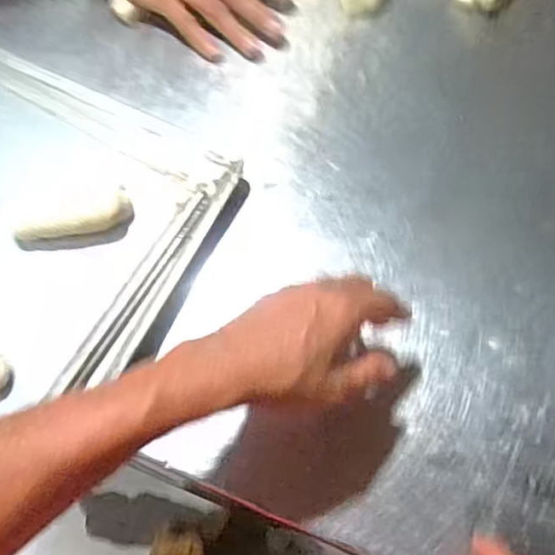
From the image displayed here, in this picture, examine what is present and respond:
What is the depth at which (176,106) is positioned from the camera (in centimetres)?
57.2

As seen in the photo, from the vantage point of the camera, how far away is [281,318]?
0.370 metres

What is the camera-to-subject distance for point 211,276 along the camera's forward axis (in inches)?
20.47

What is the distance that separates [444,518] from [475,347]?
132mm

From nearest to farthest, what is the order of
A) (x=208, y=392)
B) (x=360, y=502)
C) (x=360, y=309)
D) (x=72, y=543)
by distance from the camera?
(x=208, y=392) → (x=360, y=309) → (x=360, y=502) → (x=72, y=543)

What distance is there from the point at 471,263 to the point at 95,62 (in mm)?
388

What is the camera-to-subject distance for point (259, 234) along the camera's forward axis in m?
0.530

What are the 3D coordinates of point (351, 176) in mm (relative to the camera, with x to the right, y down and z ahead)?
(63, -87, 550)

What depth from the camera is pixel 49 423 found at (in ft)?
1.030

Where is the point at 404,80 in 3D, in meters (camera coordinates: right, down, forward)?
(0.115, -0.180, 0.592)

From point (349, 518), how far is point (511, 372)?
168 mm

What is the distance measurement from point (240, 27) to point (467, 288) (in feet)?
1.045

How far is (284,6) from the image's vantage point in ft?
1.986

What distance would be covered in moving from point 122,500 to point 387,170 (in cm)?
92.2

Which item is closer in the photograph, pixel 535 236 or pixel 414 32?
pixel 535 236

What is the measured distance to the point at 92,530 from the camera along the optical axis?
116.6 cm

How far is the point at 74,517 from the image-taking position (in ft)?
3.846

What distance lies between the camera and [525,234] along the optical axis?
1.729 ft

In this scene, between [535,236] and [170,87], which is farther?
[170,87]

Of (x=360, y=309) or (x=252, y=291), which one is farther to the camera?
(x=252, y=291)

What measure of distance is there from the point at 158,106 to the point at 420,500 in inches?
15.88

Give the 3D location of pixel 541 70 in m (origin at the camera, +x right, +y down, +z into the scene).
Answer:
(0.239, -0.188, 0.598)

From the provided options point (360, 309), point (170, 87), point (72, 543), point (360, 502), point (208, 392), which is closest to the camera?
point (208, 392)
